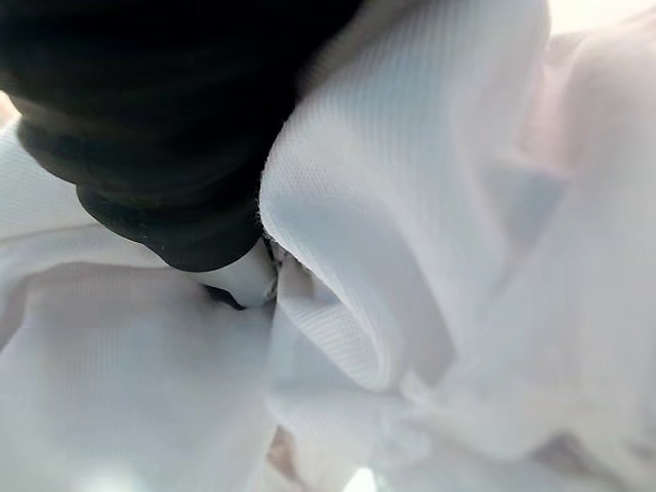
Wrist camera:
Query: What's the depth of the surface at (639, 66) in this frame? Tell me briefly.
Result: Estimated at 65 mm.
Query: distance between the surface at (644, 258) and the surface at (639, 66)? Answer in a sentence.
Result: The distance is about 40 mm.
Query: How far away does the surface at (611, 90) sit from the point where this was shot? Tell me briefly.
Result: Approximately 66 mm.
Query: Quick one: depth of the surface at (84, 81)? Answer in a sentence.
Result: Its depth is about 48 mm.
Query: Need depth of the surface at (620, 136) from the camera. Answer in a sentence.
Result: It's about 64 mm away.
